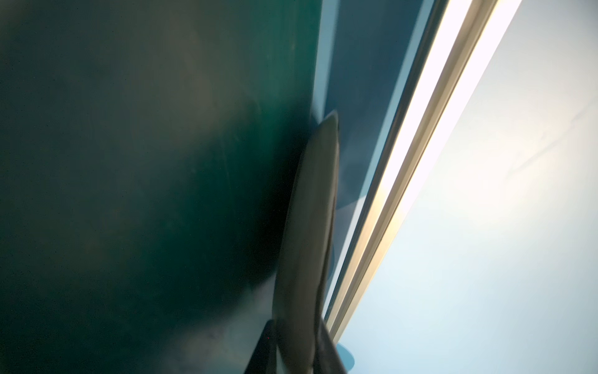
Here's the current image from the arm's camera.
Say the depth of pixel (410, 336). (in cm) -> 37.3 cm
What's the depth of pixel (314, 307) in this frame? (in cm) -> 7.2 cm
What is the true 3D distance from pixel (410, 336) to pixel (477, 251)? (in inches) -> 8.9 in
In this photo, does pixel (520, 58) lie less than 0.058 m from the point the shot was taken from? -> nope
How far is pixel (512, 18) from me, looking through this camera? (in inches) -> 3.7 in
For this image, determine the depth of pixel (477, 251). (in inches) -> 8.9 in
